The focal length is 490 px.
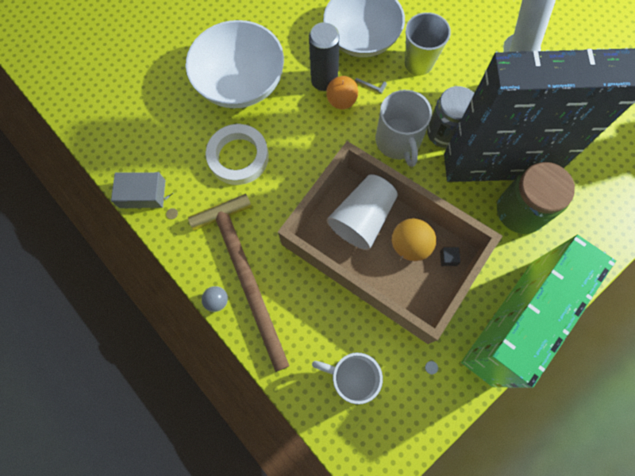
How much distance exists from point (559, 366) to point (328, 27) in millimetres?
814

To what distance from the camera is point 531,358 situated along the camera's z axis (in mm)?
642

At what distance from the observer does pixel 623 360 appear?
80.0 cm

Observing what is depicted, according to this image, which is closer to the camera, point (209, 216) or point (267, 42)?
point (209, 216)

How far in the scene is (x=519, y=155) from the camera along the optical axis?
795mm

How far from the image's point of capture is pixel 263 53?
0.954 metres

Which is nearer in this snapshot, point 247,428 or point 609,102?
point 609,102

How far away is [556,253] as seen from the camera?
0.723 meters

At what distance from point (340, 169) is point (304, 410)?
40.9 cm

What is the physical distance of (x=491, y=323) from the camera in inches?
31.18

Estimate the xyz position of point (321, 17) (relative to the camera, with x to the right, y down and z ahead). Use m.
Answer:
(0.007, -0.452, 1.004)

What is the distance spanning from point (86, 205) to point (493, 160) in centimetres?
131.6

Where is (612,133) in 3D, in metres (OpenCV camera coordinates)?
(0.552, -0.195, 0.915)

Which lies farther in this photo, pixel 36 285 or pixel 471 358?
pixel 36 285

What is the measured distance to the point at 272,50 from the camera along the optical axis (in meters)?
0.937

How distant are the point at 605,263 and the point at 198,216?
2.082 feet

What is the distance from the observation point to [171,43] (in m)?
0.992
